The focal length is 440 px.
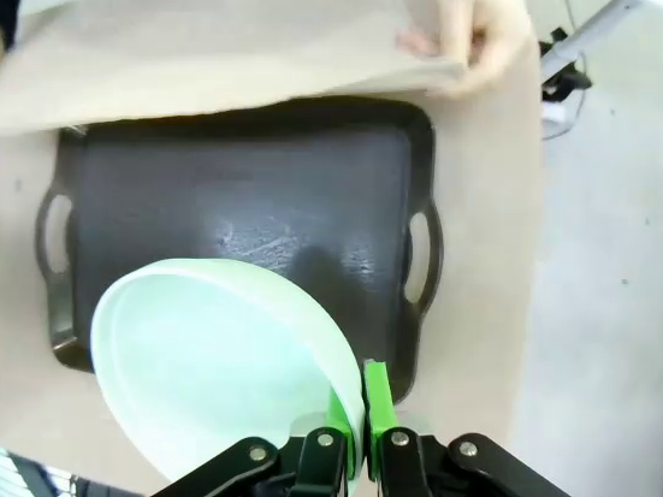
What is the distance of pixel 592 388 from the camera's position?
1.300 m

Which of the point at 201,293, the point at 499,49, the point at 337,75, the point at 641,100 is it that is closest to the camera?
the point at 201,293

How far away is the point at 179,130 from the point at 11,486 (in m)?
0.762

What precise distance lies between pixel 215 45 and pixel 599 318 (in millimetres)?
1437

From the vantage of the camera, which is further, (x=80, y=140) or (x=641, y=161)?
(x=641, y=161)

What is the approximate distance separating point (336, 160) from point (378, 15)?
0.165 m

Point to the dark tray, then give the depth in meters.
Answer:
[255, 206], 0.417 meters

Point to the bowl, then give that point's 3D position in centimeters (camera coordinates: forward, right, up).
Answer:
(219,361), at (17.0, -4.6, -4.5)

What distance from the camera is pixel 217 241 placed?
41.7cm

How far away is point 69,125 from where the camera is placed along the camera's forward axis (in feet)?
1.343

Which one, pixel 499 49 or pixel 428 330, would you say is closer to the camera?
pixel 499 49

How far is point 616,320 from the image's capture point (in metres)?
1.292

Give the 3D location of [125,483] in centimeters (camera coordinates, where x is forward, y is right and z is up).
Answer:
(43.1, -25.2, -27.6)

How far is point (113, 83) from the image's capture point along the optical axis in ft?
1.387

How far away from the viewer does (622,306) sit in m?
1.290

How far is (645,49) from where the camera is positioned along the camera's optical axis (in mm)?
1262

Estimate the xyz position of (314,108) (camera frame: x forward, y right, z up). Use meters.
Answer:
(0.405, -0.017, 0.134)

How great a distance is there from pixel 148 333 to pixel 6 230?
0.424 meters

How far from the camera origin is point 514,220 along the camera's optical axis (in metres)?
0.411
